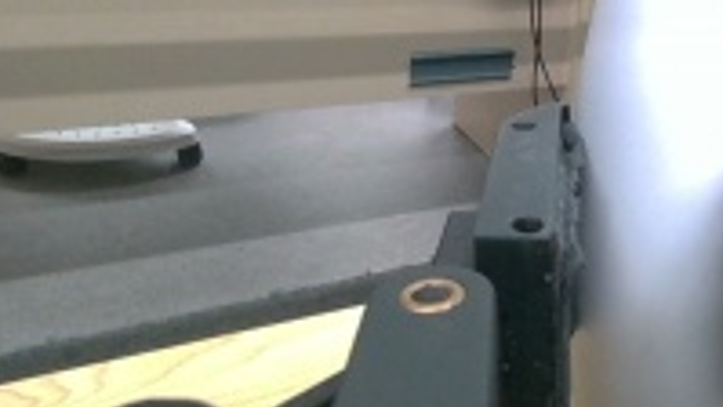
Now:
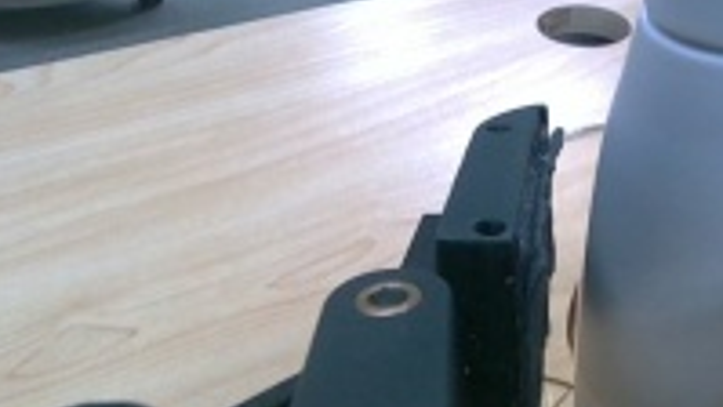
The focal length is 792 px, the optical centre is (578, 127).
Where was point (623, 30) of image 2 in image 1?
hidden
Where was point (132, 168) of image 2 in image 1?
out of view
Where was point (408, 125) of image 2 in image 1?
out of view
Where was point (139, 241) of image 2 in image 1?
out of view
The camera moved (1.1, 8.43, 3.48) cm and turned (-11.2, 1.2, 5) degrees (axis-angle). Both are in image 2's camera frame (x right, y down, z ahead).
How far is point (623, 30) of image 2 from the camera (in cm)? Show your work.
In image 1: hidden, so can't triangulate
Estimated depth: about 41.2 cm
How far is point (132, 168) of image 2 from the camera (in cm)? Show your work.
In image 1: out of view, so can't triangulate
Estimated depth: about 29.1 cm
